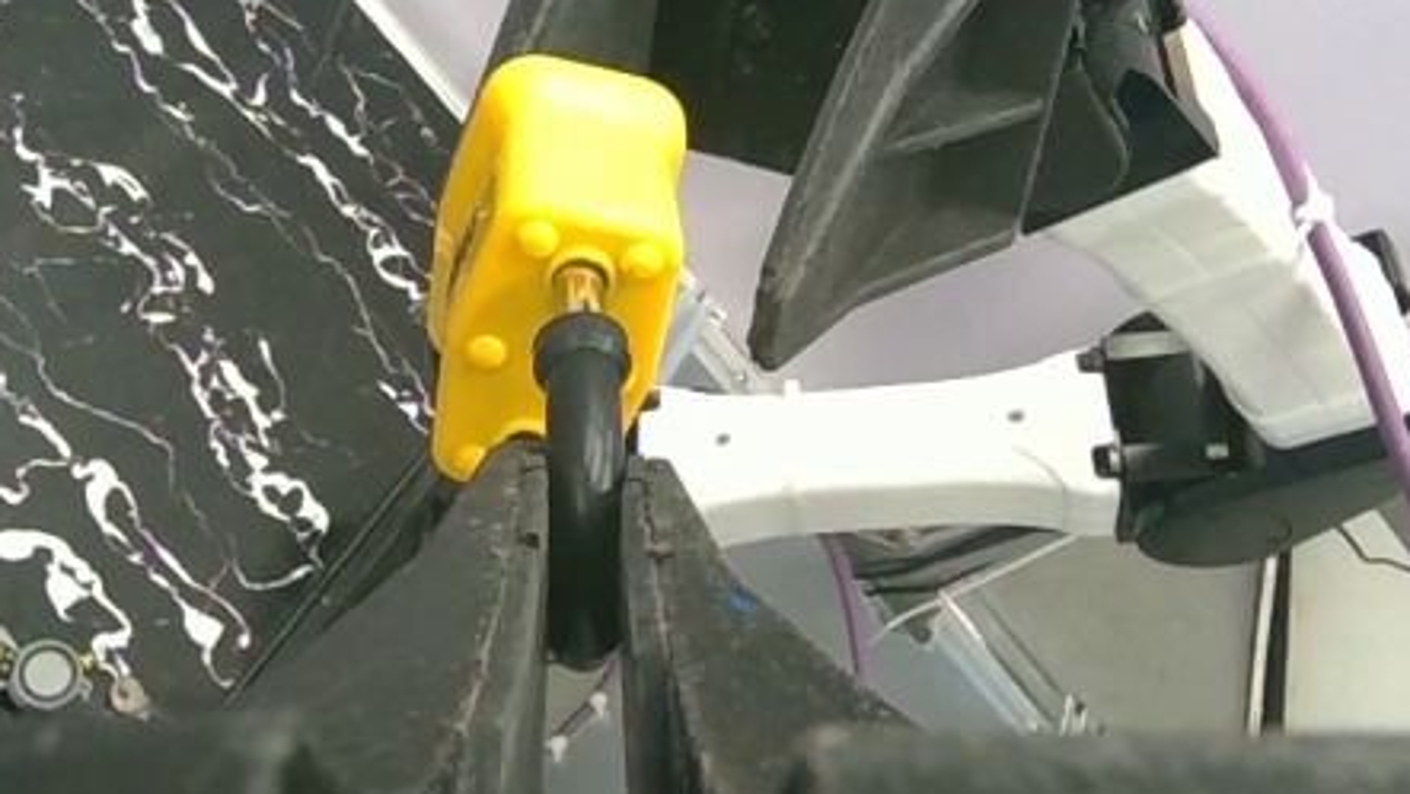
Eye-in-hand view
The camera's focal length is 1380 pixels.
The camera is 54.3 centimetres above the tabletop.
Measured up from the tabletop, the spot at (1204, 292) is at 39.6 centimetres.
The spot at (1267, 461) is 36.2 centimetres above the tabletop.
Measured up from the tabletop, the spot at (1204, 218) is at 41.6 centimetres.
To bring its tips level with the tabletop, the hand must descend 43.9 centimetres.
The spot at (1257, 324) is 39.9 centimetres above the tabletop.
